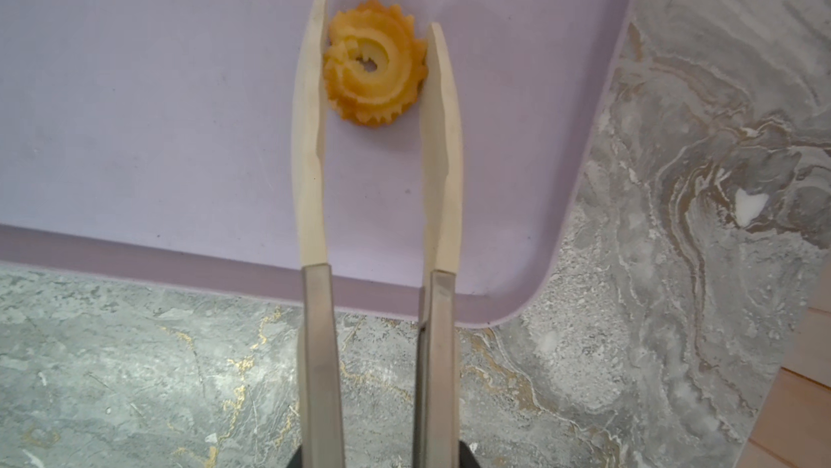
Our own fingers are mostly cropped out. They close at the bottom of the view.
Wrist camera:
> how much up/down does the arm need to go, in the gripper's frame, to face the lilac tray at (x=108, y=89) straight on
up: 8.8 cm
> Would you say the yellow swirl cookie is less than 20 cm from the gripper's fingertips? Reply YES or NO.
YES
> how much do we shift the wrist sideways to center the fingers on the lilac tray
left: 10.7 cm
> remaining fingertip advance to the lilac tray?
about 7.6 cm
